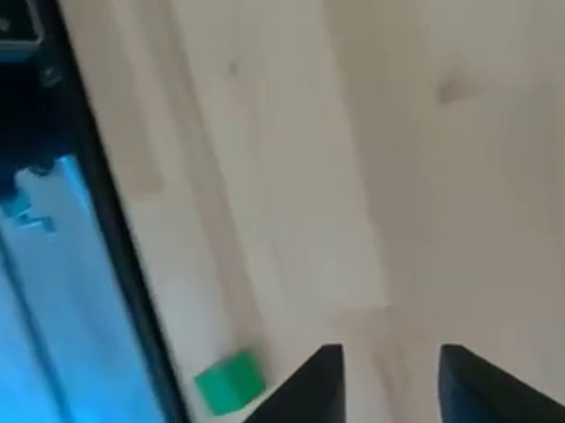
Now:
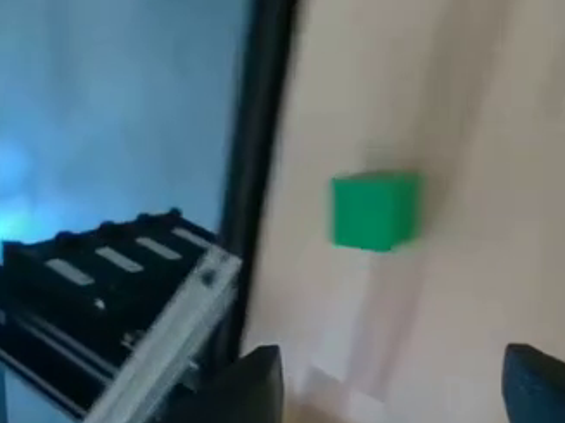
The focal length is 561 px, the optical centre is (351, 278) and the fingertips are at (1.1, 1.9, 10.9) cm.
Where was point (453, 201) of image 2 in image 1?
[271, 359]
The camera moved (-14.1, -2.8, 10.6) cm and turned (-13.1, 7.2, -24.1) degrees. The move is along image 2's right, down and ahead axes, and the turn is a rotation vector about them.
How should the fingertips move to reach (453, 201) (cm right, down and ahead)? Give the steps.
Match in image 1: (271, 359)
Lens distortion: small
With the camera's turn undone = (271, 359) rotated by (13.1, -7.2, 24.1) degrees = (199, 178)
Shift in x = 199 - 453 = -254 px
Pixels from centre = 199 - 351 = -152 px
Depth = (focal length * move right - pixels from centre * move ahead) / shift = (561 * (-14.1) - (-152) * 10.6) / (-254) = (-7910.1 - (-1611.2)) / (-254) = -6298.9 / (-254) = 24.8 cm
Right of the camera = (x - centre x) * depth / focal length = (453 - 351) * 24.8 / 561 = 4.5 cm
Down from the camera = (y - centre y) * depth / focal length = (201 - 278) * 24.8 / 561 = -3.4 cm
Offset = (right, down, depth) - fingertips = (4.5, -3.4, 24.8) - (1.1, 1.9, 10.9) = (3.4, -5.3, 13.9) cm
Between the fingers? no
